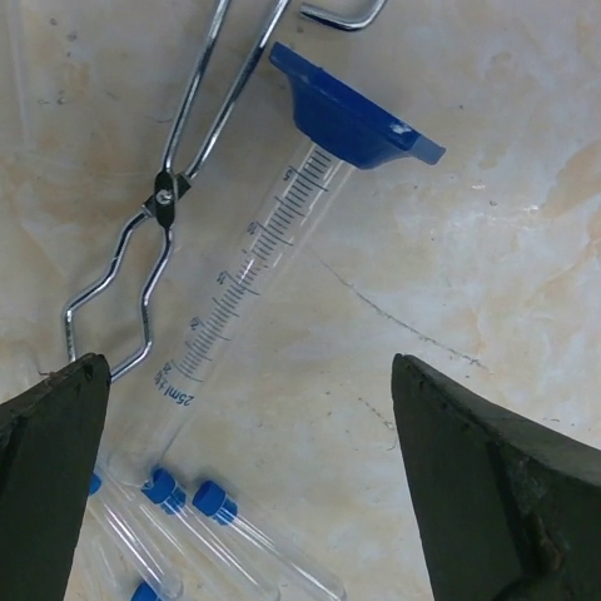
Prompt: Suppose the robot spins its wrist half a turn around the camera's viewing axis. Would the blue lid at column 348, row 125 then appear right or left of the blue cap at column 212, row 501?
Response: left

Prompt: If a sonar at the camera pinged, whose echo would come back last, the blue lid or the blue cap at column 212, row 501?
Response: the blue cap

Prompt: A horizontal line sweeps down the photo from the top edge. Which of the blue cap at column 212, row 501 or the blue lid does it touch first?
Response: the blue lid

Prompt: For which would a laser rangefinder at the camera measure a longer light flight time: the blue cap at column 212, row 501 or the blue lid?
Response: the blue cap

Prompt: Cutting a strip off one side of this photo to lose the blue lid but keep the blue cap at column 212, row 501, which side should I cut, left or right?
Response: right

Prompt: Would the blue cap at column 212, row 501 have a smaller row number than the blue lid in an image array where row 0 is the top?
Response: no

